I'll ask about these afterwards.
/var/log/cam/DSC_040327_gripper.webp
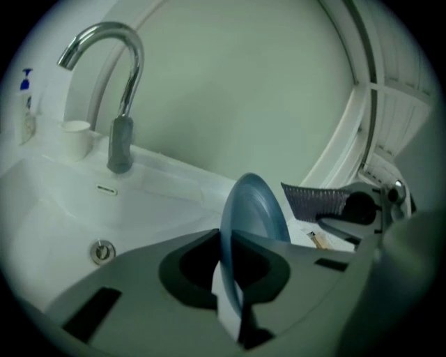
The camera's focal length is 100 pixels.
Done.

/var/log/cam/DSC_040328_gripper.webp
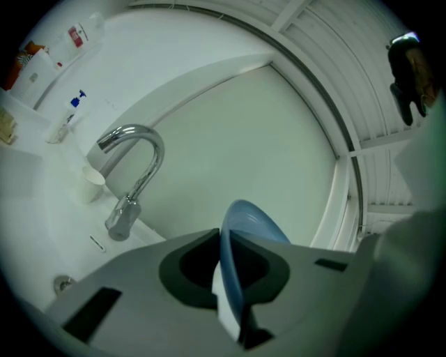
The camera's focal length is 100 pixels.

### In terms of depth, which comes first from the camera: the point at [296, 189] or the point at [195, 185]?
point at [195, 185]

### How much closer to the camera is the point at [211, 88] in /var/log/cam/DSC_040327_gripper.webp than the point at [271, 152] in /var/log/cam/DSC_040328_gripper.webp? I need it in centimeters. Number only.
28.7

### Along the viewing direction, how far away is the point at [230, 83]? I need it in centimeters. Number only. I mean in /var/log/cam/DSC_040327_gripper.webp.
32.6

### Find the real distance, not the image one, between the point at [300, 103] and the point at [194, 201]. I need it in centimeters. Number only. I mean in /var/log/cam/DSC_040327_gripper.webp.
75.2

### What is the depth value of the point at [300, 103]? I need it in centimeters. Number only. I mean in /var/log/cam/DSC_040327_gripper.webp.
44.8

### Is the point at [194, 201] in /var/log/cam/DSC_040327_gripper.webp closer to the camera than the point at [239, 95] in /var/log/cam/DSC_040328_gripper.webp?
Yes

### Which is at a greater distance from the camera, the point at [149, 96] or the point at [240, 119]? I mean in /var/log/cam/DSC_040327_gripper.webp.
point at [240, 119]

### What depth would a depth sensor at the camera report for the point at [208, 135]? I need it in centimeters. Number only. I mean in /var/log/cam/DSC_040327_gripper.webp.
42.4

